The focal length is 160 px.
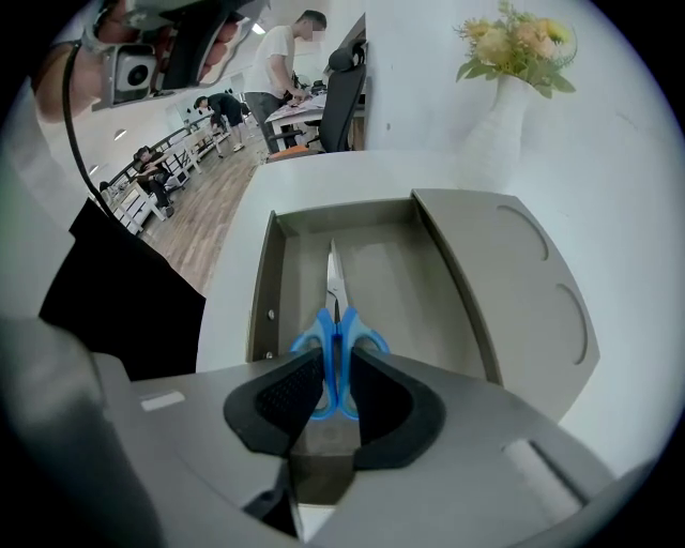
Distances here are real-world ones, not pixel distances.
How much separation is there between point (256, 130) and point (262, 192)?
4.466 m

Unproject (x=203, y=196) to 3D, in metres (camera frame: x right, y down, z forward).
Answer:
(-1.994, -1.073, 1.775)

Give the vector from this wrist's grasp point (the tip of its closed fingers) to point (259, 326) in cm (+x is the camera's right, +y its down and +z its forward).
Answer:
(-5.8, -0.9, 0.9)

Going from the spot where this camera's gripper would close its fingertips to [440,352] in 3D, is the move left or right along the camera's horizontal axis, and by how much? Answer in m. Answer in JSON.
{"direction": "right", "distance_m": 0.096}

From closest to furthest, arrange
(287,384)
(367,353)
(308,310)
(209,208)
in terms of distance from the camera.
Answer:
(287,384) → (367,353) → (308,310) → (209,208)

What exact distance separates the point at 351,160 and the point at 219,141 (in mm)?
4924

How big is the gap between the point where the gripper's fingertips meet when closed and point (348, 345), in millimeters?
12

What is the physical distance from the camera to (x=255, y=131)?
2791 millimetres

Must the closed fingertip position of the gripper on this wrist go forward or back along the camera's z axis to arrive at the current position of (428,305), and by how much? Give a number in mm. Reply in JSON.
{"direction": "forward", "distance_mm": 38}

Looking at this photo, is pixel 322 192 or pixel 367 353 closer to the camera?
pixel 367 353

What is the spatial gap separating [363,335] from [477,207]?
0.624 feet

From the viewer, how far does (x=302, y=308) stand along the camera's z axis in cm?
15.2

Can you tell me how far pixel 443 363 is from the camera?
118mm

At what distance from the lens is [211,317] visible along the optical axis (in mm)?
146

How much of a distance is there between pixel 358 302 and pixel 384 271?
0.143 ft

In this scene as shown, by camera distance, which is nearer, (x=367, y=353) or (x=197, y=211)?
(x=367, y=353)

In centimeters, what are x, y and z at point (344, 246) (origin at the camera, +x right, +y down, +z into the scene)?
(0.2, -2.7, 18.2)

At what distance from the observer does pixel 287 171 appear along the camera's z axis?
282mm

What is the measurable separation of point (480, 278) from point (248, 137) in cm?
478.5

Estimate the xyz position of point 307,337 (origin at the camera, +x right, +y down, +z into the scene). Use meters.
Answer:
(-0.027, 0.052, 0.118)

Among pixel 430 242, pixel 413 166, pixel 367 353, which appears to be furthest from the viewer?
pixel 413 166

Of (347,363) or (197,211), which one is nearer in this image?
(347,363)

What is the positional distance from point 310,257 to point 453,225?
0.152 metres

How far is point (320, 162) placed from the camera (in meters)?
0.292

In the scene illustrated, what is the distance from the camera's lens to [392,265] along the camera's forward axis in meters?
0.167

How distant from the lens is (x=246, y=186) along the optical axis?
1697 mm

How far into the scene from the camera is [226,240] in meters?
0.200
